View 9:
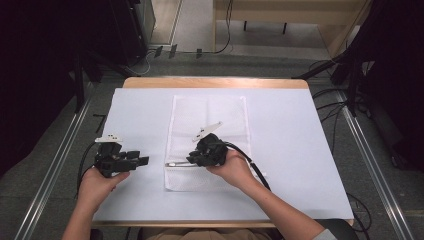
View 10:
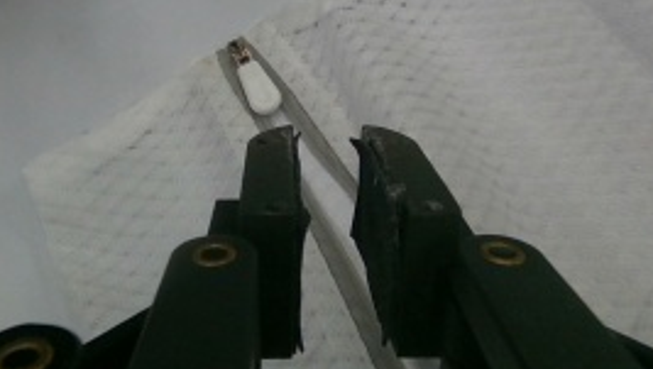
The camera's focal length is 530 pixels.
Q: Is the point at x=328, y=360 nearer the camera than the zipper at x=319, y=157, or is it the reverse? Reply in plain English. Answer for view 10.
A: The point at x=328, y=360 is closest.
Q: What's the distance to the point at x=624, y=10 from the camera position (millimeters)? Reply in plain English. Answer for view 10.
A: The depth is 167 mm.
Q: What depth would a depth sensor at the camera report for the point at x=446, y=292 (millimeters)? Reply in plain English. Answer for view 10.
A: Close to 76 mm.
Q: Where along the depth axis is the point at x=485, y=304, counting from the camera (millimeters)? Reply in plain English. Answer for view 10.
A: 64 mm, roughly.
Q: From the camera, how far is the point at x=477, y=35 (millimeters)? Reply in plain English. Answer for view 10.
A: The camera is 173 mm from the point at x=477, y=35.
